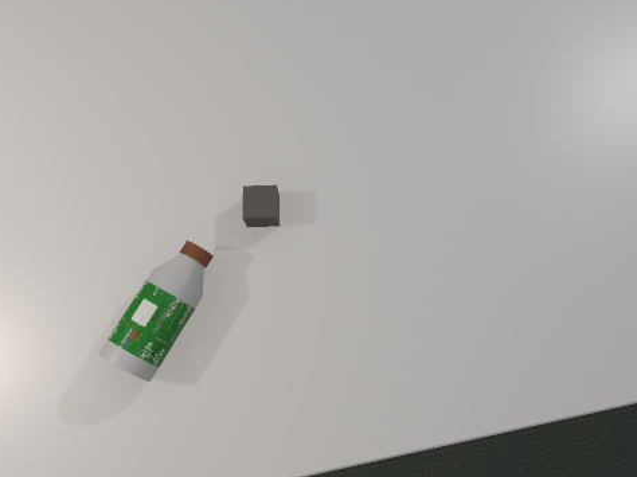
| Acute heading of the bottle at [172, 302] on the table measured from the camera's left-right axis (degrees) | 61 |
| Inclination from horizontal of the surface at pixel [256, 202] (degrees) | 0 |
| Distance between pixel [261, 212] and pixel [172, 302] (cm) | 12.1 |
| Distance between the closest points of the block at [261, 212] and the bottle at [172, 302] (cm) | 4.6 |
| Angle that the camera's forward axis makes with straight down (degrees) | 15 |
